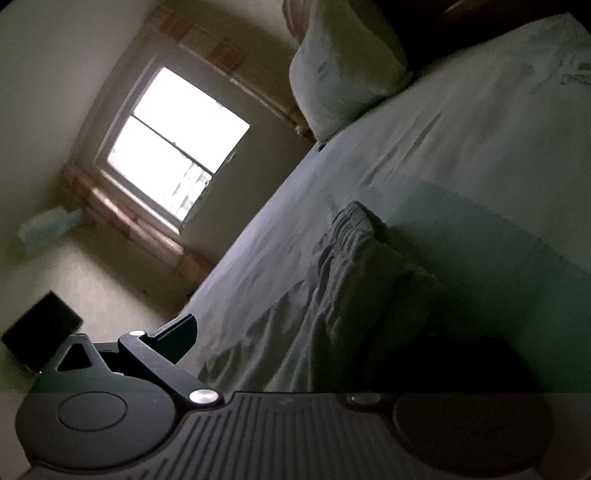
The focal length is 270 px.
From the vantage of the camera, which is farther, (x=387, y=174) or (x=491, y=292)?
(x=387, y=174)

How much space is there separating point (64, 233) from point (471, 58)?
3525mm

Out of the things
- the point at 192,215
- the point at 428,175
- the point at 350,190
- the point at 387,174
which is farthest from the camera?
the point at 192,215

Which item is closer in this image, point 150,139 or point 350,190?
point 350,190

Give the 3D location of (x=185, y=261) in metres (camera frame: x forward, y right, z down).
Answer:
(2.730, -1.094, 0.066)

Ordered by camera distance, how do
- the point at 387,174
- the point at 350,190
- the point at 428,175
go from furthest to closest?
the point at 350,190 > the point at 387,174 > the point at 428,175

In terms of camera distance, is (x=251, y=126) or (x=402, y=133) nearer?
(x=402, y=133)

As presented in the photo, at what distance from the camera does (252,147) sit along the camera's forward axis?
235.8cm

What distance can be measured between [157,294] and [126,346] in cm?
311.2

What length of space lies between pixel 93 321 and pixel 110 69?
2.609 m

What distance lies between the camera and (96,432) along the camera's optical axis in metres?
0.038

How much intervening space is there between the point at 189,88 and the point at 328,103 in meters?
2.264

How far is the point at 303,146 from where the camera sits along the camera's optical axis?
227.7 cm

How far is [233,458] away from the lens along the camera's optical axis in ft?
0.132

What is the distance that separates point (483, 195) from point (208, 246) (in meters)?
2.822

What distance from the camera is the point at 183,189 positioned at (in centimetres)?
267.0

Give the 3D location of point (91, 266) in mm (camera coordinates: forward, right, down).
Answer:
(2387, -2147, 116)

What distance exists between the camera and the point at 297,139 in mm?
2260

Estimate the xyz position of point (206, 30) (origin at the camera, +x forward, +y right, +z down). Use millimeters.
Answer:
(1779, -765, -2033)

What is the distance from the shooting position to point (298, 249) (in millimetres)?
369

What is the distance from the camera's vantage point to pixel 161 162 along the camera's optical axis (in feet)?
8.379

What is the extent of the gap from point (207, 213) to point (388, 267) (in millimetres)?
2734

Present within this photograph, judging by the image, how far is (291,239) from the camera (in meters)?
0.431
